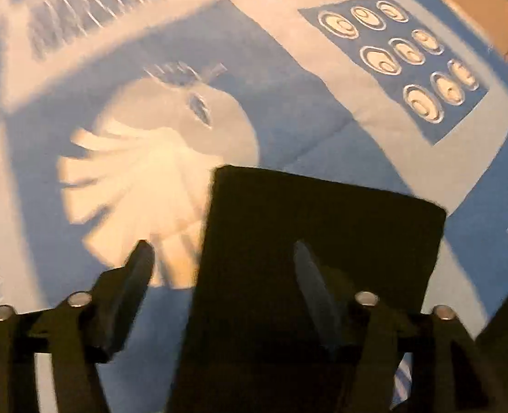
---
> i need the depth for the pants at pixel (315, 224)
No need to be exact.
0.15 m
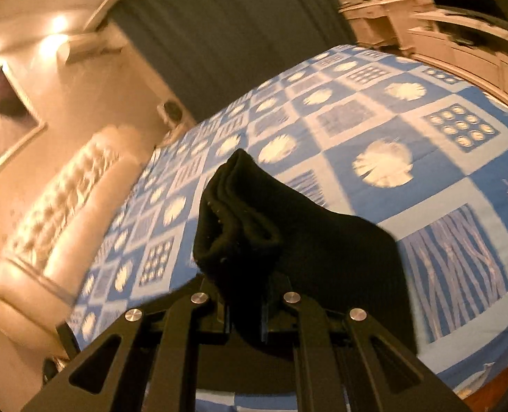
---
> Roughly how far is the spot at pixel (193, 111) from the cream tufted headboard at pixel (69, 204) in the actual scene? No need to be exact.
2.39 m
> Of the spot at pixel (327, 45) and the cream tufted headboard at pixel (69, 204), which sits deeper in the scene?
the spot at pixel (327, 45)
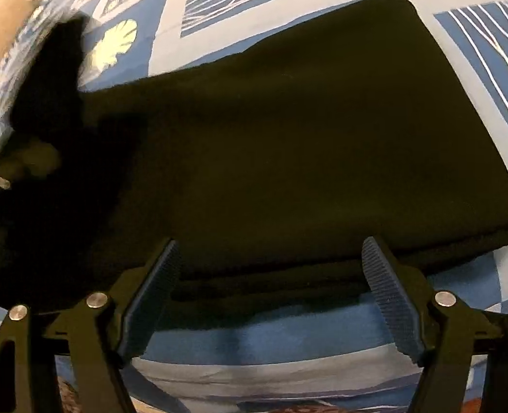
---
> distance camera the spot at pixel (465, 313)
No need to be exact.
0.06 m
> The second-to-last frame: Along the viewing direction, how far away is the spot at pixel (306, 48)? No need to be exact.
2.24 m
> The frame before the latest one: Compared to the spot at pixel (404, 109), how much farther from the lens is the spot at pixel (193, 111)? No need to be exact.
2.51 m
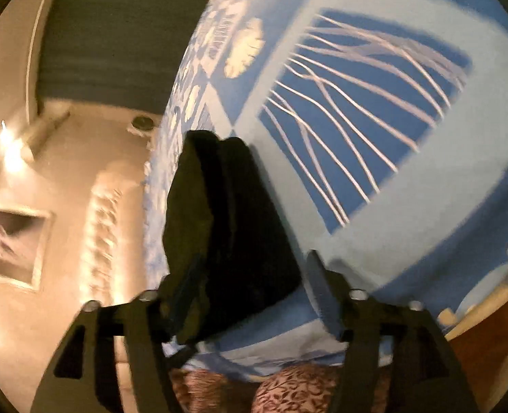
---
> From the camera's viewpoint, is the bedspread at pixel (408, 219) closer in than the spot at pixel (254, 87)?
yep
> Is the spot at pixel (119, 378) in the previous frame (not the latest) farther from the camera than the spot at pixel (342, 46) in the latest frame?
nope
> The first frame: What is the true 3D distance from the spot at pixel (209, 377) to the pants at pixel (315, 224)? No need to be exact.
0.10 m
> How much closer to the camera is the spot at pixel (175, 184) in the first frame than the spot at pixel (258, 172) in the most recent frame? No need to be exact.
0.06 m
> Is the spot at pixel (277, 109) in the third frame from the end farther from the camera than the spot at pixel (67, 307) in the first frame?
yep
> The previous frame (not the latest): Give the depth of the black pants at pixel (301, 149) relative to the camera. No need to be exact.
0.15 m
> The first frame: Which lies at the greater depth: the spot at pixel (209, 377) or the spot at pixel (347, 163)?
the spot at pixel (347, 163)
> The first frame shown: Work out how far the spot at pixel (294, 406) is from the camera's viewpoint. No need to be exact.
0.12 m
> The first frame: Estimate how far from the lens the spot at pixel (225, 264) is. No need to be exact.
0.14 m
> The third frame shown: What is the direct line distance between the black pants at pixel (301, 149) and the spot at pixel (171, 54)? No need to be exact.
0.22 m
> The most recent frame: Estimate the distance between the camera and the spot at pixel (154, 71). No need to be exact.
2.26 m
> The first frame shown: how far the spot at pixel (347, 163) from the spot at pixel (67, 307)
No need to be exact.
0.16 m
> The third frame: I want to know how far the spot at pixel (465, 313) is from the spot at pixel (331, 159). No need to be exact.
0.09 m
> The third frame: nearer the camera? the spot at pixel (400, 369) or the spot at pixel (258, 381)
the spot at pixel (400, 369)
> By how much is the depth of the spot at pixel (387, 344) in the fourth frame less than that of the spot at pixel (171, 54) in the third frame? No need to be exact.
0.18 m
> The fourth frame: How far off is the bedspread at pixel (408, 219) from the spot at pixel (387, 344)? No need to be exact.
0.08 m
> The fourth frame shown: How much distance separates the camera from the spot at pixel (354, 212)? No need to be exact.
0.12 m
